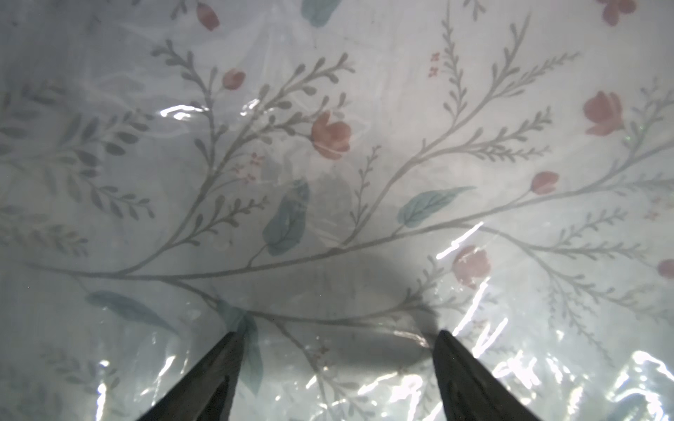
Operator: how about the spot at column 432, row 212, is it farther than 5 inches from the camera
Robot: no
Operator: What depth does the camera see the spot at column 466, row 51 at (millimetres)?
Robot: 89 millimetres
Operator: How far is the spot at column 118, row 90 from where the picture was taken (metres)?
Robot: 0.091 metres
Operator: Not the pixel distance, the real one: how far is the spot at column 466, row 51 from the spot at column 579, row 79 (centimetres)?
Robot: 4.5 centimetres
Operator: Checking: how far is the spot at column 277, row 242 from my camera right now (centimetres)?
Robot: 9.4 centimetres
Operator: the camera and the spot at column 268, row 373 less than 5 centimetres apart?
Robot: no
